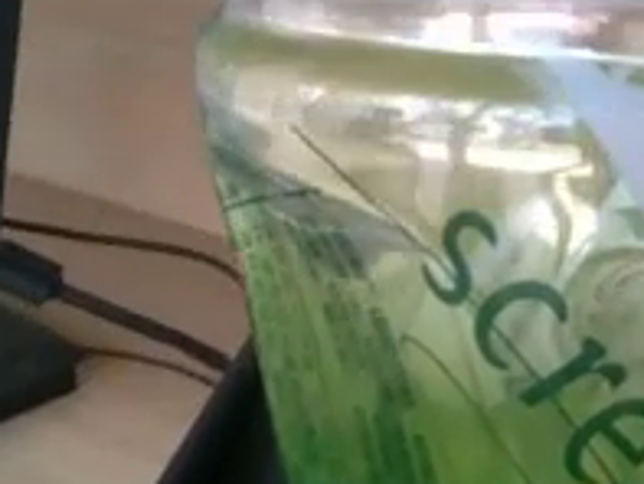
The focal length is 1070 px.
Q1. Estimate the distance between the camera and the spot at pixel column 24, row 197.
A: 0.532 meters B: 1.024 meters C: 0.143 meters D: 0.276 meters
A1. A

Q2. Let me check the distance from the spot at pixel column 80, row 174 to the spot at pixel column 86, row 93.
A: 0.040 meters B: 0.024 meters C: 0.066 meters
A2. A

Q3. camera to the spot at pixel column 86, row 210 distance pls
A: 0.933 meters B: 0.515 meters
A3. B

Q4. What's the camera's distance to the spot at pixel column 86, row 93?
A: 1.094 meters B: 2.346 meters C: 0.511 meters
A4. C

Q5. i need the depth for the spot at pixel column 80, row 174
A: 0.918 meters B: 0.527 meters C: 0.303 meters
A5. B

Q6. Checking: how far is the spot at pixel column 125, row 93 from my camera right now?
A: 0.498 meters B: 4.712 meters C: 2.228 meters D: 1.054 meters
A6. A

